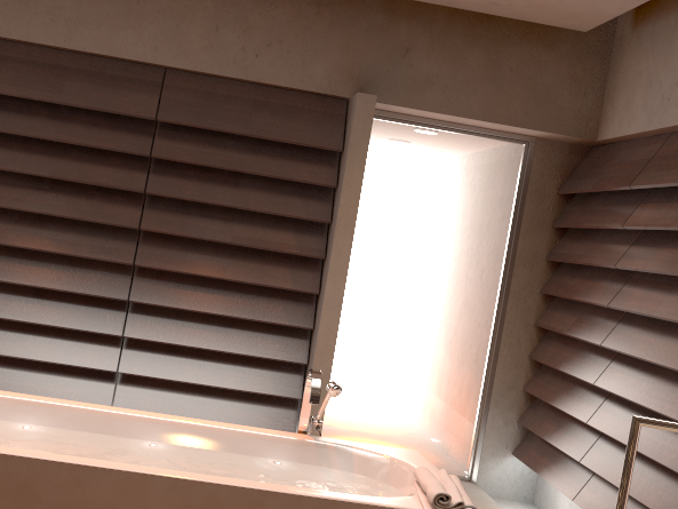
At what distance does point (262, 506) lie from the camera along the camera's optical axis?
115 inches

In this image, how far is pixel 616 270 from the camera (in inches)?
200

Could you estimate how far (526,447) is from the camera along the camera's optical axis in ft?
18.8

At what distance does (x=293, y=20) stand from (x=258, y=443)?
2.53 meters

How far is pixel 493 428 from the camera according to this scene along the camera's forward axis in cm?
583

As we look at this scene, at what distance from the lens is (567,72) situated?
5550mm

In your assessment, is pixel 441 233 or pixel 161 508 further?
pixel 441 233

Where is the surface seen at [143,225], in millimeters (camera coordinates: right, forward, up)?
(-1012, 5213, 148)

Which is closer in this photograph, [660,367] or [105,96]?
[660,367]

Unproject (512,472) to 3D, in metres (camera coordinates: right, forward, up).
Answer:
(1.00, 5.86, -1.26)

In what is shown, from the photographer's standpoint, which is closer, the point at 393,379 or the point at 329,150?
the point at 329,150

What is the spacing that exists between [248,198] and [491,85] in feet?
4.71

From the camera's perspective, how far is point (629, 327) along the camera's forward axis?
4.73 meters

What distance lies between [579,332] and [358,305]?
124 cm

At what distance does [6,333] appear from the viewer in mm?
5191

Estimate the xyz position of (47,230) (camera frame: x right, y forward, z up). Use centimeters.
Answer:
(-151, 520, 12)

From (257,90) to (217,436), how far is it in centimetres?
229

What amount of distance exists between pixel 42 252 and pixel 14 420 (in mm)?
1810

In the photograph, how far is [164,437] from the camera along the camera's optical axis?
12.0ft

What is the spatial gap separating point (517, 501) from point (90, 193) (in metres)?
2.96

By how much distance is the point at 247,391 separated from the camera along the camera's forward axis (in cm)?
532

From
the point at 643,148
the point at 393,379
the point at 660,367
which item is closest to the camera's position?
the point at 660,367

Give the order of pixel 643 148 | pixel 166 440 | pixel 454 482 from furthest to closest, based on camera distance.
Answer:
1. pixel 643 148
2. pixel 166 440
3. pixel 454 482
